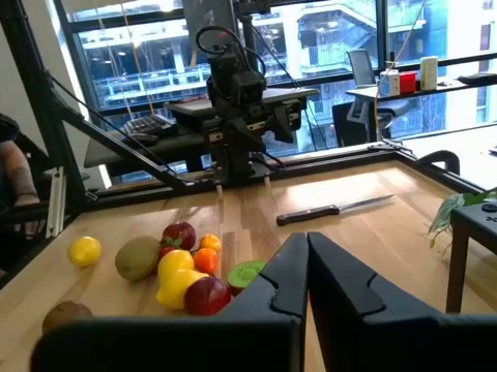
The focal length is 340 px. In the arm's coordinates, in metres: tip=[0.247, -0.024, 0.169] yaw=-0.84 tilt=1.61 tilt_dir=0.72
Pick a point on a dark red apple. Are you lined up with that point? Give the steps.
Dark red apple: pixel (179, 236)
Going straight down, the gripper lands: below the image
Offset right in the image ≈ -0.175 m
Offset up in the image ≈ 0.335 m
Image right, in the arm's axes = (cos(yaw), sin(yaw)) = (cos(-0.84), sin(-0.84)) = (0.667, -0.745)
Image up, in the arm's axes = (-sin(yaw), cos(yaw)) = (0.745, 0.667)
Move = offset right * image right + offset up * image up = -0.175 * (0.667, -0.745) + 0.335 * (0.745, 0.667) = (0.133, 0.354) m
Target = tip + move = (0.247, -0.024) + (0.133, 0.354) = (0.380, 0.330) m
Distance to move = sqrt(0.133^2 + 0.354^2) = 0.378 m
Lined up (within 0.02 m)? 0.378 >= 0.02, so no
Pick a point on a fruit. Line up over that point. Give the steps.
Fruit: pixel (208, 293)
Going straight down, the gripper lands: below the image
Offset right in the image ≈ -0.103 m
Offset up in the image ≈ 0.188 m
Image right, in the arm's axes = (cos(yaw), sin(yaw)) = (cos(-0.84), sin(-0.84)) = (0.667, -0.745)
Image up, in the arm's axes = (-sin(yaw), cos(yaw)) = (0.745, 0.667)
Move = offset right * image right + offset up * image up = -0.103 * (0.667, -0.745) + 0.188 * (0.745, 0.667) = (0.071, 0.202) m
Target = tip + move = (0.247, -0.024) + (0.071, 0.202) = (0.318, 0.178) m
Distance to move = sqrt(0.071^2 + 0.202^2) = 0.214 m
Lined up already (within 0.02 m)? 0.214 >= 0.02, so no
